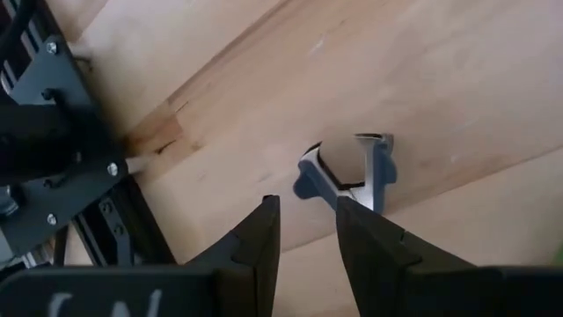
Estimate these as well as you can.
The left/right displacement of the small staple remover @ (x=378, y=173) relative to the tool tip is 4.0 centimeters right.
Depth-wise, along the approach, the small staple remover @ (x=378, y=173) lies in front of the fingers by 4.2 centimeters.
